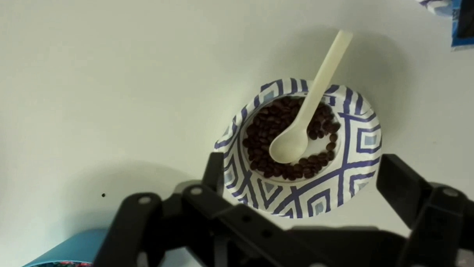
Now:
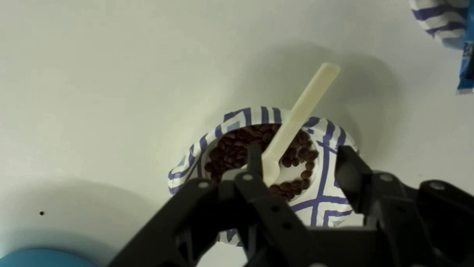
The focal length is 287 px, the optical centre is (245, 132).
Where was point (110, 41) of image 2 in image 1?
[167, 37]
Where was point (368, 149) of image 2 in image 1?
[383, 117]
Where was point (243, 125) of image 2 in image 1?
[277, 94]
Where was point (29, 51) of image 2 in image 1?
[105, 49]
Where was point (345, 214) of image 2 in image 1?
[368, 176]
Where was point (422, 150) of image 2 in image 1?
[434, 118]
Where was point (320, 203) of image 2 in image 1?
[345, 170]
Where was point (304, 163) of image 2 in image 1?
[328, 135]
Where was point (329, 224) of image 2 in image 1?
[355, 187]
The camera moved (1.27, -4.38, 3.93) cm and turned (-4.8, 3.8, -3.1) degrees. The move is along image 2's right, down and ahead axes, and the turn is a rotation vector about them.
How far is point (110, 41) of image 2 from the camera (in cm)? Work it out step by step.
Match in image 1: (167, 37)
Lens distortion: small
With the camera's turn undone = (167, 37) rotated by (4.8, -3.8, 3.1) degrees = (149, 2)
Shift in x = 149 - 110 = 39 px
Pixels from centre = 149 - 245 = -96 px
Depth = (focal length * move right - pixels from centre * move ahead) / shift = (287 * 1.27 - (-96) * 3.93) / 39 = (364.49 - (-377.28)) / 39 = 741.77 / 39 = 19.0 cm
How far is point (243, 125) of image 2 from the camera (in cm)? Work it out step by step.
Match in image 1: (277, 94)
Lens distortion: small
With the camera's turn undone = (277, 94) rotated by (4.8, -3.8, 3.1) degrees = (261, 71)
Shift in y = 71 - 125 = -54 px
Pixels from centre = 71 - 132 = -61 px
Depth = (focal length * move down - pixels from centre * move ahead) / shift = (287 * (-4.38) - (-61) * 3.93) / (-54) = (-1257.06 - (-239.73)) / (-54) = -1017.33 / (-54) = 18.8 cm
